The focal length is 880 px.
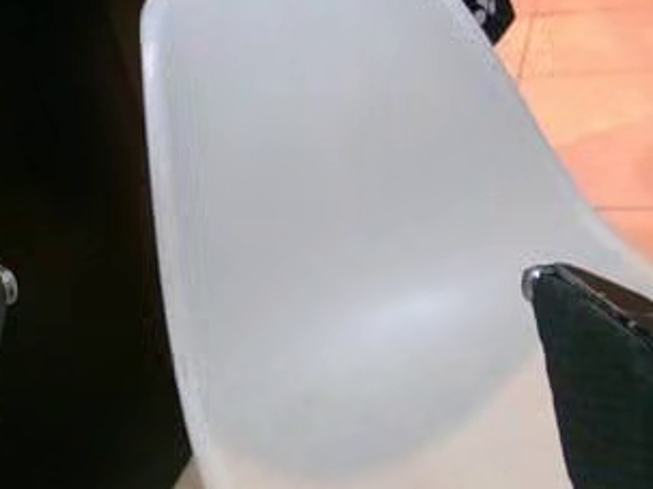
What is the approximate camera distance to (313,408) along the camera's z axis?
2.358 ft

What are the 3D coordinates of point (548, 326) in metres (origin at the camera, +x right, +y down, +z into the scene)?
(0.027, 0.010, 0.113)

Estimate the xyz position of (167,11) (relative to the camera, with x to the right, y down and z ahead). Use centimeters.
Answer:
(-13.0, -19.0, 70.0)

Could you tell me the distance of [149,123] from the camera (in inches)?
27.68

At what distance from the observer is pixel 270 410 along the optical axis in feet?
2.400

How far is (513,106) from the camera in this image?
797 millimetres

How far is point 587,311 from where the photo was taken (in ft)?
0.337

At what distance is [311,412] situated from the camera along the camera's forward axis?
0.716m

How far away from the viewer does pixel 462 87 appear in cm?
78.5

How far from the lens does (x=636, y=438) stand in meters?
0.092

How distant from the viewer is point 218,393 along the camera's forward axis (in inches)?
29.02
